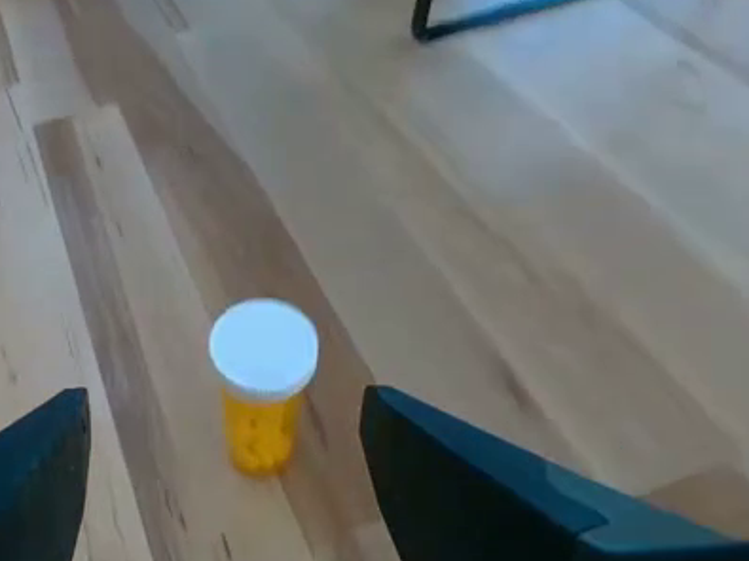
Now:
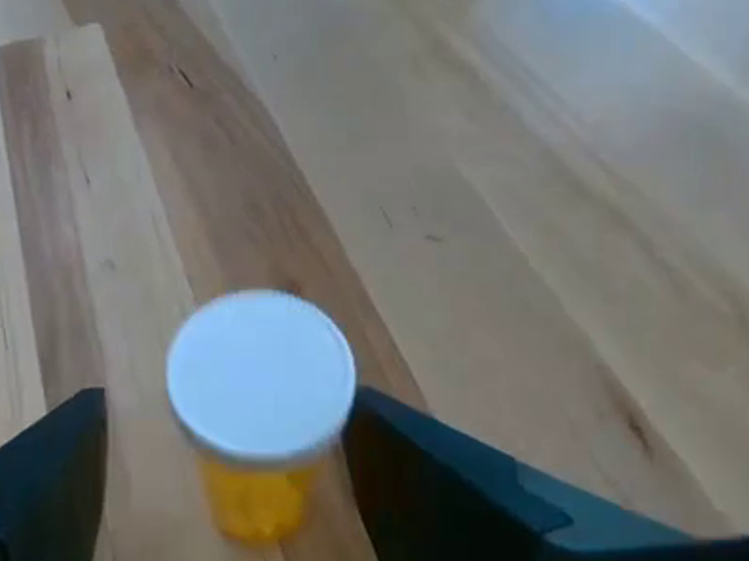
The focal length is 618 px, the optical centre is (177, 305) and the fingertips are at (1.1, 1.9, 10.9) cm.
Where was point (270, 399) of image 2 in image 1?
[273, 360]
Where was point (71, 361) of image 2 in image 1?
[121, 360]
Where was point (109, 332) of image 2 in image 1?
[145, 338]
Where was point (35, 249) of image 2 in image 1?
[85, 280]
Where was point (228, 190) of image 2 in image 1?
[226, 232]
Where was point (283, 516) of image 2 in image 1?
[278, 452]
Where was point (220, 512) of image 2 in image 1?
[235, 453]
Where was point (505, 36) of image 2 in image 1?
[425, 110]
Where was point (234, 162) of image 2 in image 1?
[228, 210]
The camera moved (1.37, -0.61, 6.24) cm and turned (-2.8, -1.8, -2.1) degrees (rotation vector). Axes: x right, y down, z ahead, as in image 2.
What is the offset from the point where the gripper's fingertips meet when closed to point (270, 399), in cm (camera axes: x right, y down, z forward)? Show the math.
In image 1: (273, 360)
Lens distortion: small
Without the rotation = (273, 360) rotated by (2.8, 1.8, 2.1) degrees = (291, 334)
Disparity in y = 334 - 399 = -65 px
Pixels from centre = 334 - 305 = 29 px
Depth = (focal length × move down - pixels from centre × move ahead) / disparity = (618 × (-0.61) - 29 × 6.24) / (-65) = (-376.98 - 180.96) / (-65) = -557.94 / (-65) = 8.6 cm
Right of the camera = (x - centre x) × depth / focal length = (270 - 177) × 8.6 / 618 = 1.3 cm
Down from the camera = (y - centre y) × depth / focal length = (399 - 305) × 8.6 / 618 = 1.3 cm
Offset = (right, down, depth) - fingertips = (1.3, 1.3, 8.6) - (1.1, 1.9, 10.9) = (0.2, -0.6, -2.3) cm
Would the fingertips close on that exact spot? maybe
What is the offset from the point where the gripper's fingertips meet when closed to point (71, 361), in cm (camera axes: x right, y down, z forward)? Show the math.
In image 1: (121, 360)
Lens distortion: small
Without the rotation = (121, 360) rotated by (2.8, 1.8, 2.1) degrees = (139, 328)
Disparity in x = 139 - 71 = 68 px
Pixels from centre = 139 - 177 = -38 px
Depth = (focal length × move right - pixels from centre × move ahead) / disparity = (618 × 1.37 - (-38) × 6.24) / 68 = (846.66 - (-237.12)) / 68 = 1083.78 / 68 = 15.9 cm
Right of the camera = (x - centre x) × depth / focal length = (71 - 177) × 15.9 / 618 = -2.7 cm
Down from the camera = (y - centre y) × depth / focal length = (361 - 305) × 15.9 / 618 = 1.4 cm
Offset = (right, down, depth) - fingertips = (-2.7, 1.4, 15.9) - (1.1, 1.9, 10.9) = (-3.8, -0.5, 5.0) cm
Would the fingertips close on that exact spot? no
